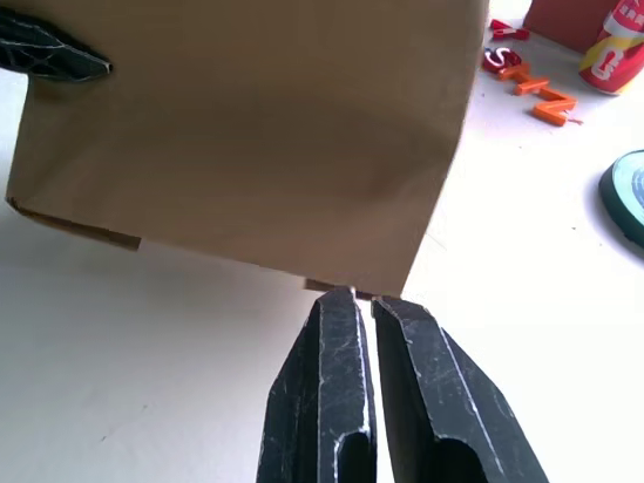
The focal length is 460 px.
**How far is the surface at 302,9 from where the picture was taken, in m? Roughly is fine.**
0.17 m or so.

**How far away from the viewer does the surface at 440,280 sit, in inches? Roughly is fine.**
11 in.

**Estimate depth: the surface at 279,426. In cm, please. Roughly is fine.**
Around 6 cm.

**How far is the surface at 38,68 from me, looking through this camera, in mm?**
It's roughly 203 mm from the lens.

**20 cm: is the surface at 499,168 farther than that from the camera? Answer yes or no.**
Yes.

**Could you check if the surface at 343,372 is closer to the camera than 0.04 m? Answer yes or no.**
No.

